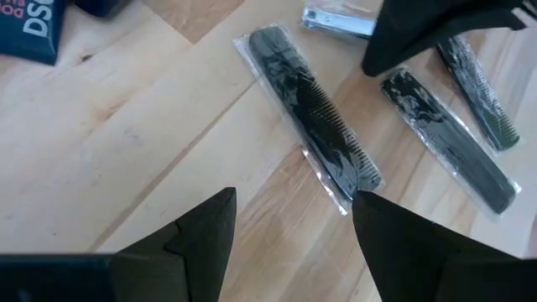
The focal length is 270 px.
Image-frame direction for moving the black comb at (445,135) into line with the gripper: left or right?
left
What should the robot do to move the black comb at (445,135) to where the dark packet at (30,17) is? Give the distances along the camera's left/right, up/down and forward/back.
left: 0.252 metres, then up: 0.057 metres, then back: 0.061 metres
